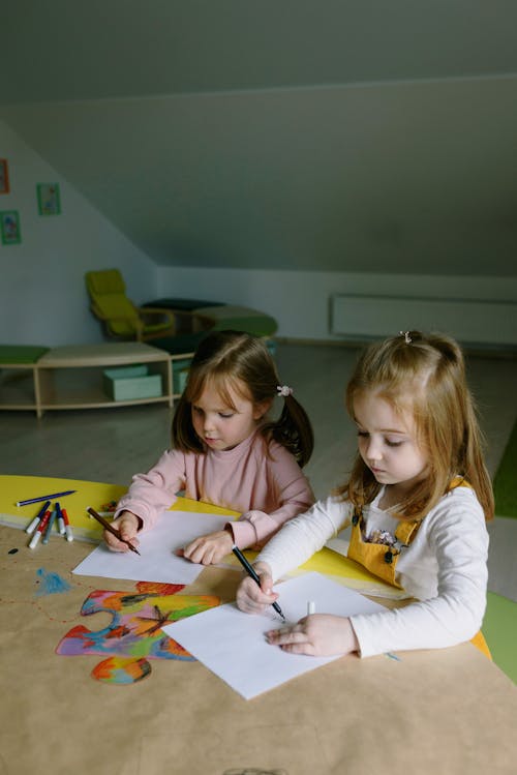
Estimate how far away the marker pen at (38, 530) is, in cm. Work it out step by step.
Opposite edges: (49, 510), (30, 549)
Physical span across the line of sight ≈ 8.9 cm
Span in pixels = √((49 - 30)² + (549 - 510)²) = 43 px
Focal length ≈ 720 px
Depth = focal length · physical span / span in pixels = 720 · 8.9 / 43 = 149.0 cm
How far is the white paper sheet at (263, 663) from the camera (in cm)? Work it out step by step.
Opposite edges: (201, 665), (371, 601)
Physical span across the line of sight ≈ 27.9 cm
Span in pixels = √((371 - 201)² + (665 - 601)²) = 182 px
Depth = focal length · physical span / span in pixels = 720 · 27.9 / 182 = 110.4 cm
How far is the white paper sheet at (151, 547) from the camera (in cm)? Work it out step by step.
Opposite edges: (73, 573), (226, 519)
Physical span across the line of sight ≈ 31.4 cm
Span in pixels = √((226 - 73)² + (573 - 519)²) = 162 px
Depth = focal length · physical span / span in pixels = 720 · 31.4 / 162 = 139.6 cm
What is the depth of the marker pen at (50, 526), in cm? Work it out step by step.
Opposite edges: (56, 506), (43, 544)
Physical span across the line of sight ≈ 8.3 cm
Span in pixels = √((56 - 43)² + (544 - 506)²) = 40 px
Depth = focal length · physical span / span in pixels = 720 · 8.3 / 40 = 149.4 cm
